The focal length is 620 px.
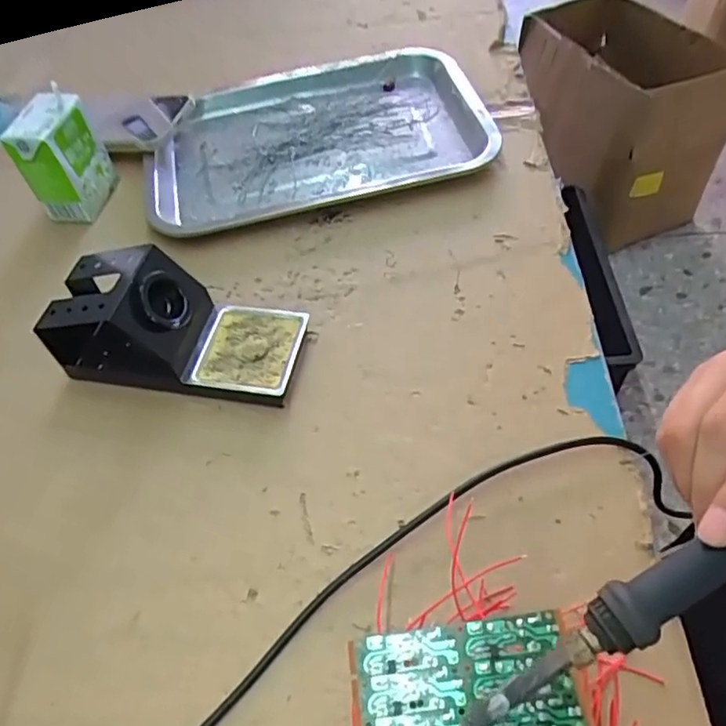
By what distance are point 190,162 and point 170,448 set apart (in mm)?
306

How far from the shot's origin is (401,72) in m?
0.62

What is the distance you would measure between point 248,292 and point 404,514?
219 mm

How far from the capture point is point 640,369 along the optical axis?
1.29 meters

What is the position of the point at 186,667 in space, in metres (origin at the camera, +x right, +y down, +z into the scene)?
(-0.093, 0.160, 0.325)

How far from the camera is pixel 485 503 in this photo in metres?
0.36

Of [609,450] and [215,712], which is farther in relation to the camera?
[609,450]

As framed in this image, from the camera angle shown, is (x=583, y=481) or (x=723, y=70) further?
(x=723, y=70)

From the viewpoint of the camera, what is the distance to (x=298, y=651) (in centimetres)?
32.4

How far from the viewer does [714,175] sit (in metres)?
1.57

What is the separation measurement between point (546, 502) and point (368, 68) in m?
0.47

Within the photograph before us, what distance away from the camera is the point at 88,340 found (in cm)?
39.8

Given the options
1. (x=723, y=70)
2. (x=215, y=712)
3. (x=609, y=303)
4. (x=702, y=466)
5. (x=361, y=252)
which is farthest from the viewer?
(x=723, y=70)

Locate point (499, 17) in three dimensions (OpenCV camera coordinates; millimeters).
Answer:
(137, -345, 618)

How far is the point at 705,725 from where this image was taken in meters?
0.29

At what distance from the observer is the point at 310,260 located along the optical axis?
49.4cm

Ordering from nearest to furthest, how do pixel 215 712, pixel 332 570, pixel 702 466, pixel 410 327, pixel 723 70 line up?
pixel 702 466
pixel 215 712
pixel 332 570
pixel 410 327
pixel 723 70

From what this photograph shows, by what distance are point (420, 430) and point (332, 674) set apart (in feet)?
0.49

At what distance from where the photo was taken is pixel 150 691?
32.0cm

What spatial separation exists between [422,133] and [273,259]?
0.20 m

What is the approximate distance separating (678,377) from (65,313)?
4.056ft

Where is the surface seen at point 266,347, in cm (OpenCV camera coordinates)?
(-6.6, -1.0, 42.4)

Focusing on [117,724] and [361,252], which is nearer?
[117,724]
